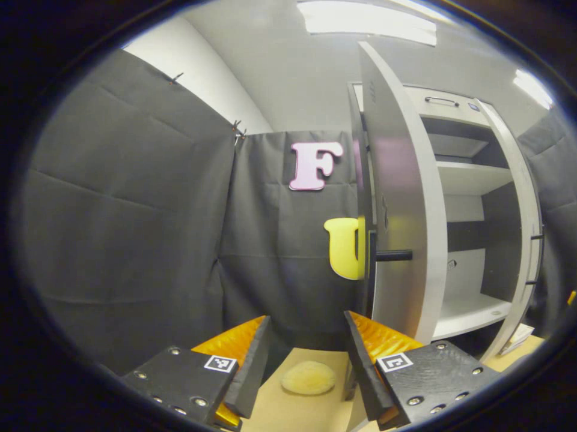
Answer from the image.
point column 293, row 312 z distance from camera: 0.786 m
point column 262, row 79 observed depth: 1.697 m
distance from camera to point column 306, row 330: 0.759 m
